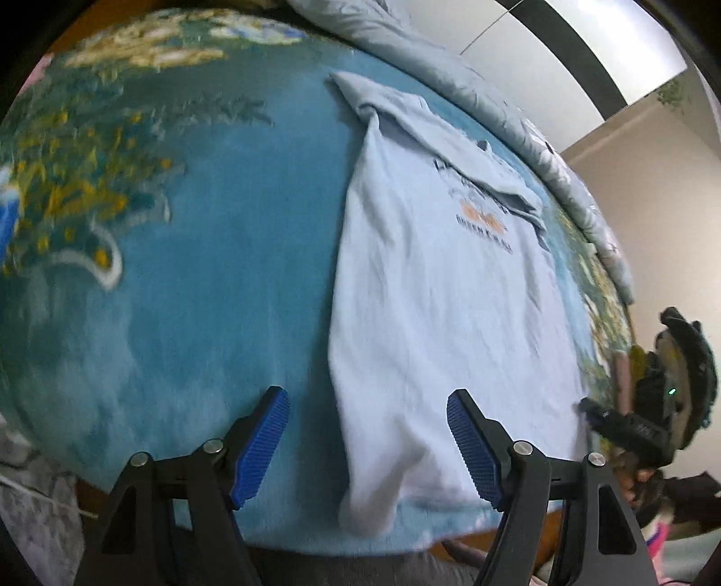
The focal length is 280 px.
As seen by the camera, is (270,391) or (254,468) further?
(270,391)

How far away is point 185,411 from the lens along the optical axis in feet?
0.30

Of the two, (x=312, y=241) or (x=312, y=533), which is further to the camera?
(x=312, y=241)

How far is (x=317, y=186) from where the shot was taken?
169 mm

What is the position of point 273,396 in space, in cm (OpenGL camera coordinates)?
(-3.6, -3.1, -10.2)

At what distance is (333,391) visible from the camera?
0.424 feet

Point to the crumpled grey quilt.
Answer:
(450,76)

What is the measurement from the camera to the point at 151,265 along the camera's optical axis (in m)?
0.10

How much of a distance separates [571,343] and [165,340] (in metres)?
0.42

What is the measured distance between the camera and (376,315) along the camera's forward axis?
14.8cm

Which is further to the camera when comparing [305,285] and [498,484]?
[305,285]

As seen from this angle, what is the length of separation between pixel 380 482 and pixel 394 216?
0.16 meters

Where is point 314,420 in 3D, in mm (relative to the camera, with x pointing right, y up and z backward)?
(-23, -48, -120)

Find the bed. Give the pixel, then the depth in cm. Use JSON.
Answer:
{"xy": [203, 270], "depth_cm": 11.5}

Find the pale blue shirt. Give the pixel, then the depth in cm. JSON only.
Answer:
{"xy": [432, 293], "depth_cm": 18.1}

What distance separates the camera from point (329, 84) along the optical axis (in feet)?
0.80

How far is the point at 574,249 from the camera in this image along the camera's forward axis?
49.4 cm

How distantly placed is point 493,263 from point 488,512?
0.22 metres

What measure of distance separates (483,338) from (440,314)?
0.05 metres

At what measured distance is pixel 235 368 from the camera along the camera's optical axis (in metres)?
0.11
